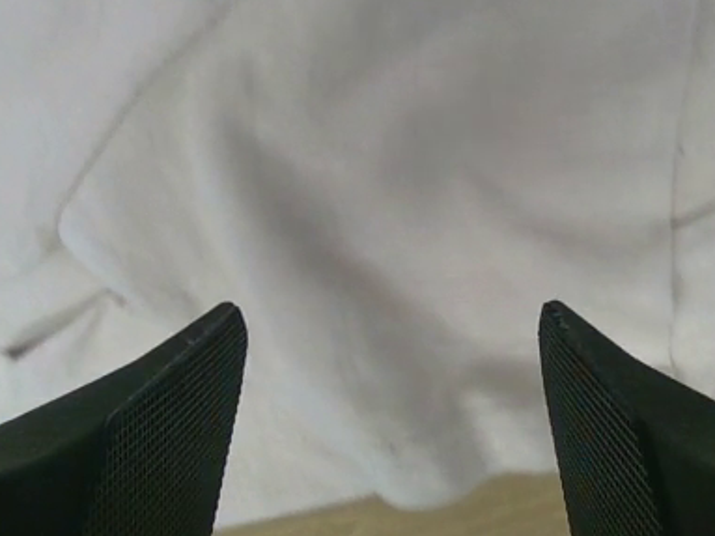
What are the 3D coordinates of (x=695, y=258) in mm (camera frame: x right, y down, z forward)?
(99, -3, 207)

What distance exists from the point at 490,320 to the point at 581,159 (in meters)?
0.062

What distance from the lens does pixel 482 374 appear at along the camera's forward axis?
0.809ft

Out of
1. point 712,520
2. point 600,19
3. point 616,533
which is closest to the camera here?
point 712,520

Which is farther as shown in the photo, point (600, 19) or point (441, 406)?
point (441, 406)

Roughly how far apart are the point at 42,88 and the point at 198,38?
0.172 feet

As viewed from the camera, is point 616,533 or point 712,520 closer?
point 712,520

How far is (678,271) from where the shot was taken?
211mm

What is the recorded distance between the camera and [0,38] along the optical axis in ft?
0.685

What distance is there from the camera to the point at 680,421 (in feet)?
0.278

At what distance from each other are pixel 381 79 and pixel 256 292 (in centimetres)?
8.6

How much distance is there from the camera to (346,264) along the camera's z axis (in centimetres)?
23.1

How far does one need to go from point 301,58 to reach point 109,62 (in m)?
0.055

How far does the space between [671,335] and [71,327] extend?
0.203m

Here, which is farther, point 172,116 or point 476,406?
point 476,406

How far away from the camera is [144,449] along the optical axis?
0.101 metres

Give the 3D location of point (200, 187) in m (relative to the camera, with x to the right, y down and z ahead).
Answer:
(-0.047, -0.025, 0.225)

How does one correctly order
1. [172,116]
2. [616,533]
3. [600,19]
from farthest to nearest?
1. [172,116]
2. [600,19]
3. [616,533]

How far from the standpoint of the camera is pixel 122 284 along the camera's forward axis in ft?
0.827

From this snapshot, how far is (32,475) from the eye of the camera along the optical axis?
7.4 cm

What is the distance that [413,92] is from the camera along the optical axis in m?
0.195

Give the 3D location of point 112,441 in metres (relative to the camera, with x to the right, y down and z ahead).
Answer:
(-0.029, 0.021, 0.091)

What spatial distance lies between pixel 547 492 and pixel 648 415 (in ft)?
0.660
